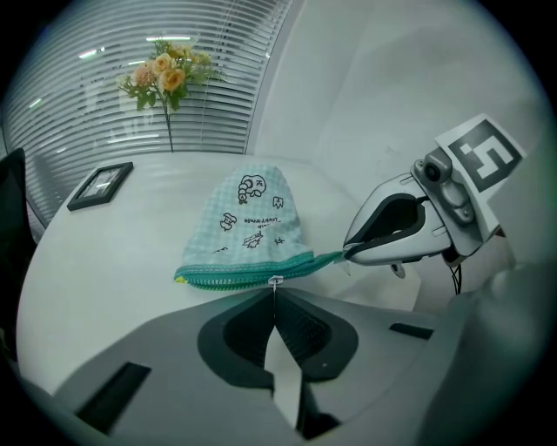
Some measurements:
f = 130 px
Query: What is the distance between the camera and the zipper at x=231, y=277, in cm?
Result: 11.7cm
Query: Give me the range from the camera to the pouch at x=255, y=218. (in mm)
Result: 170mm
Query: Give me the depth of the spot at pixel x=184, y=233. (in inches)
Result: 6.2in
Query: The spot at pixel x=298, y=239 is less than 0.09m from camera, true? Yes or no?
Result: no
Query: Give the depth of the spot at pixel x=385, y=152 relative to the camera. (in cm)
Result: 30.9cm
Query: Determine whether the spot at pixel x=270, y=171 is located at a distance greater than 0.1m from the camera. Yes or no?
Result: yes
